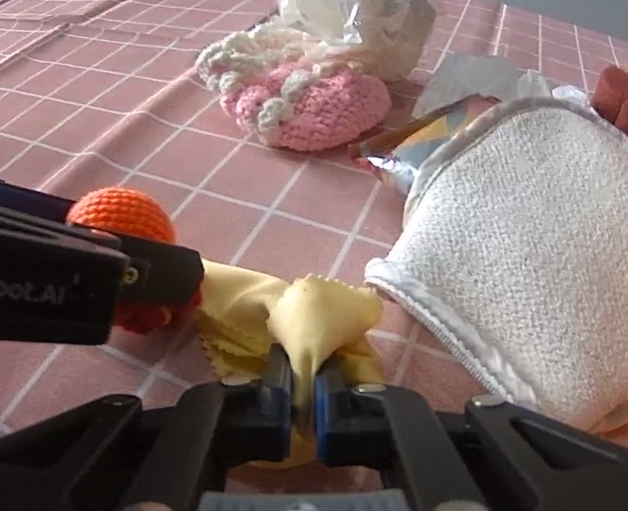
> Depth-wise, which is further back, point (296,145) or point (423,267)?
point (296,145)
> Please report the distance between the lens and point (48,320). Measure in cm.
9
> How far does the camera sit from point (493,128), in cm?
21
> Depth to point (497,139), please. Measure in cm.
21
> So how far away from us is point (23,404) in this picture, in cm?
16
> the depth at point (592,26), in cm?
124
